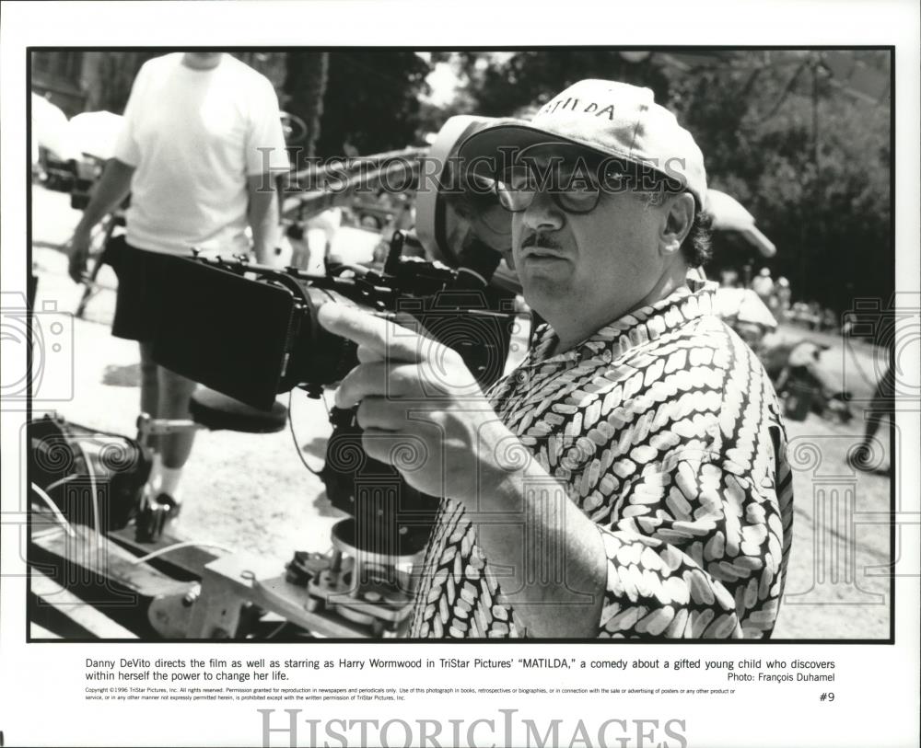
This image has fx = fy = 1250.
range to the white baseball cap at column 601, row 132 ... 1.40 metres
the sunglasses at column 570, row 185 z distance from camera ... 1.44 metres
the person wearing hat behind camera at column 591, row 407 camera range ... 1.34 metres
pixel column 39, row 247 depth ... 1.80 metres
